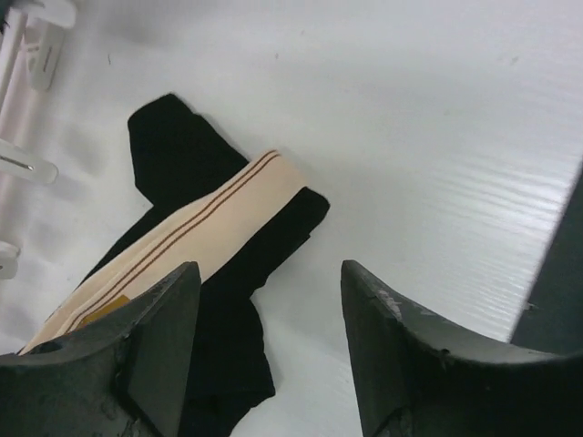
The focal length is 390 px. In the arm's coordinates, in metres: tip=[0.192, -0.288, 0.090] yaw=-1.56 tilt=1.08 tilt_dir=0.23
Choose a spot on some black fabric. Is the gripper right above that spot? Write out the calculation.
Black fabric: pixel (187, 161)
Spot straight below the gripper: (323, 272)
Offset right in the picture: about -0.086 m
Offset up in the picture: about 0.073 m
Picture right, in the arm's axes = (cos(yaw), sin(yaw)) = (cos(-1.56), sin(-1.56)) = (0.011, -1.000)
Picture up, in the arm's axes = (-sin(yaw), cos(yaw)) = (1.000, 0.011)
Move = offset right * picture right + offset up * picture up = -0.086 * (0.011, -1.000) + 0.073 * (1.000, 0.011) = (0.072, 0.087) m
Target = tip + move = (0.192, -0.288) + (0.072, 0.087) = (0.264, -0.201) m
Distance to move = sqrt(0.072^2 + 0.087^2) = 0.113 m
Lined up (within 0.02 m)? 0.113 >= 0.02, so no
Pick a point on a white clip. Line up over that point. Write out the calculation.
White clip: pixel (45, 35)
Spot straight below the gripper: (323, 272)
Offset right in the picture: about -0.227 m
Offset up in the picture: about 0.198 m
Picture right, in the arm's axes = (cos(yaw), sin(yaw)) = (cos(-1.56), sin(-1.56)) = (0.011, -1.000)
Picture up, in the arm's axes = (-sin(yaw), cos(yaw)) = (1.000, 0.011)
Move = offset right * picture right + offset up * picture up = -0.227 * (0.011, -1.000) + 0.198 * (1.000, 0.011) = (0.196, 0.229) m
Target = tip + move = (0.192, -0.288) + (0.196, 0.229) = (0.388, -0.059) m
Distance to move = sqrt(0.196^2 + 0.229^2) = 0.301 m
Lined up before the move (within 0.02 m)? 0.301 >= 0.02, so no
